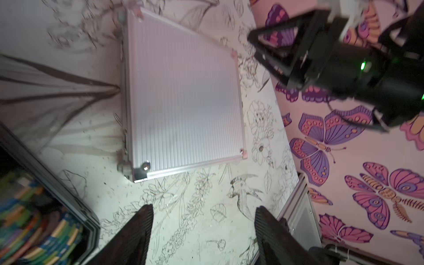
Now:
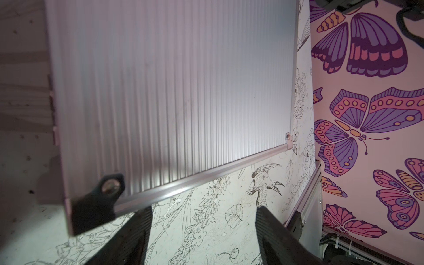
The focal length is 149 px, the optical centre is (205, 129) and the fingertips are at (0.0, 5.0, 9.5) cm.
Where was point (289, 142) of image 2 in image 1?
[245, 154]
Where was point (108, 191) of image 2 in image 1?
[144, 171]
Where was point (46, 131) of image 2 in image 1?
[111, 155]
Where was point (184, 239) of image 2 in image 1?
[181, 223]
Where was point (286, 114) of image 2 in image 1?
[237, 137]
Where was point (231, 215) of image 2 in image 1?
[216, 211]
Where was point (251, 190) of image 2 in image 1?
[231, 194]
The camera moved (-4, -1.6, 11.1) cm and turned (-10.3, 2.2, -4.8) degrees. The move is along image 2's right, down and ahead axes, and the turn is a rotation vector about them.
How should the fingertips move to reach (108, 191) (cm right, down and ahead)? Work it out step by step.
Match in image 1: (144, 171)
Lens distortion: small
Corrected for the turn = (144, 171) rotated by (10.3, -2.2, 4.8) degrees = (137, 138)
Shift in y = 138 - 191 = -53 px
Pixels from centre = 138 - 129 = 9 px
Depth = (focal length * move down - pixels from centre * move ahead) / shift = (149 * (-1.6) - 9 * 11.1) / (-53) = (-238.4 - 99.9) / (-53) = -338.3 / (-53) = 6.4 cm
Right of the camera ≈ -4.1 cm
Down from the camera ≈ 2.5 cm
Offset = (right, down, depth) - fingertips = (-4.1, 2.5, 6.4) - (0.0, 5.0, 9.5) = (-4.1, -2.5, -3.1) cm
Between the fingers? no
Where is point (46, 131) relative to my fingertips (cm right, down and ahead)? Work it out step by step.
Match in image 1: (111, 155)
Lens distortion: small
Corrected for the turn = (111, 155) rotated by (10.3, -2.2, 4.8) degrees = (103, 120)
Shift in x = 103 - 46 = 57 px
Pixels from centre = 103 - 205 = -102 px
Depth = (focal length * move right - pixels from centre * move ahead) / shift = (149 * (-4) - (-102) * 11.1) / 57 = (-596 - (-1132.2)) / 57 = 536.2 / 57 = 9.4 cm
Right of the camera = (x - centre x) * depth / focal length = (46 - 205) * 9.4 / 149 = -10.0 cm
Down from the camera = (y - centre y) * depth / focal length = (131 - 129) * 9.4 / 149 = 0.1 cm
Offset = (right, down, depth) - fingertips = (-10.0, 0.1, 9.4) - (0.0, 5.0, 9.5) = (-10.0, -4.9, -0.1) cm
Between the fingers? no
